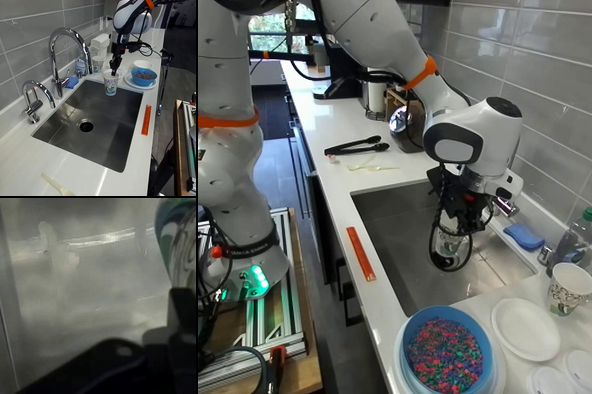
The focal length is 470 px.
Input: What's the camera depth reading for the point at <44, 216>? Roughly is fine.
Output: 45 centimetres
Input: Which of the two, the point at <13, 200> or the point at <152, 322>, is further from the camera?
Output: the point at <152, 322>
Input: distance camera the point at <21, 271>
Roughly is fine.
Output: 47 centimetres
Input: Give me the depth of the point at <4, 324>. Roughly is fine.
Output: 49 centimetres
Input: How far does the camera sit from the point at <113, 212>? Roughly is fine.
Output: 45 centimetres
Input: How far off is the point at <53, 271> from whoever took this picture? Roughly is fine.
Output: 47 centimetres
